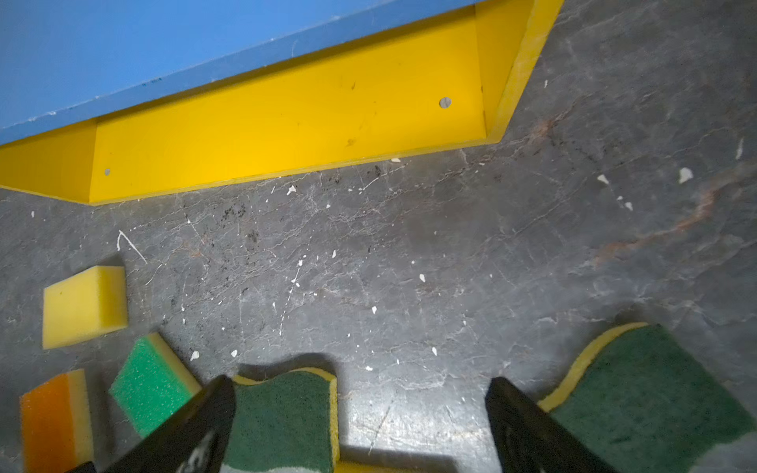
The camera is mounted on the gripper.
**In the end effector's frame, what displacement reaches the orange sponge at (56, 427)? Measure in inches.**
left by 12.6; down by 8.2; forward by 4.2

**Before grasping the blue board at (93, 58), what lateral and vertical alignment move is needed? Measure in inches.**
left by 6.4; up by 4.2

**From the wrist camera view, how far is the yellow sponge at (85, 301) from the fingertips? Measure in inches. Leave out the unit.**
15.1

**How far must I translate sideways so my jaws align with the bright green rectangular sponge at (153, 386)? Measure in inches.**
left by 8.3

**How far ahead of the fingertips, along the gripper's axis, is the bright green rectangular sponge at (153, 386)? Measure in inches. Leave out the unit.**
4.7

**Given the gripper's current pointing direction, how far ahead of the fingertips is the blue board? Measure in inches. Leave out the unit.**
5.2

